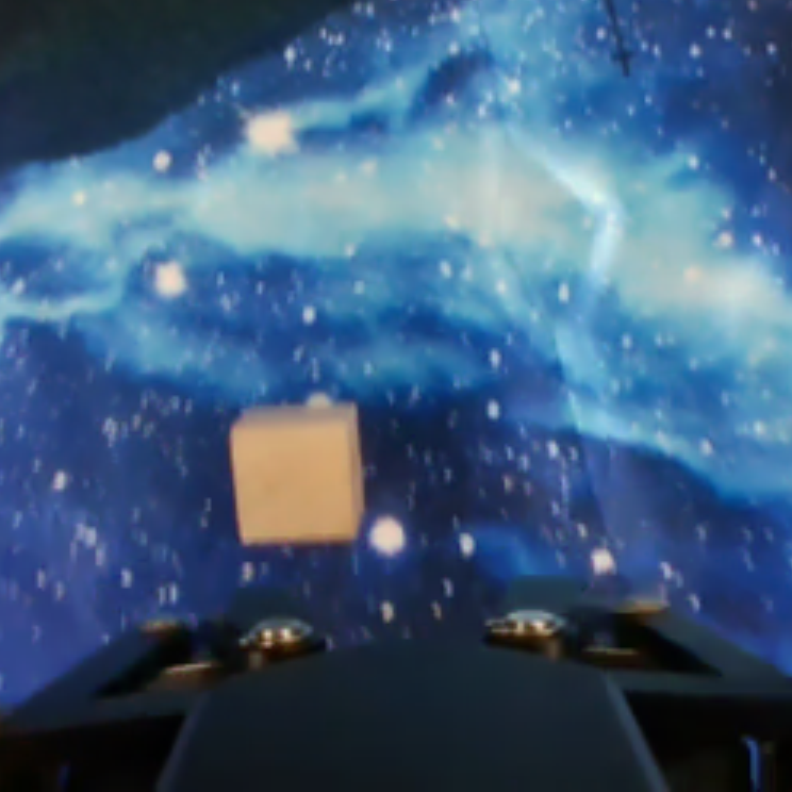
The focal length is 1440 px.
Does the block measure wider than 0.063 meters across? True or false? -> False.
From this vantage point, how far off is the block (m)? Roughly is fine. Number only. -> 0.37
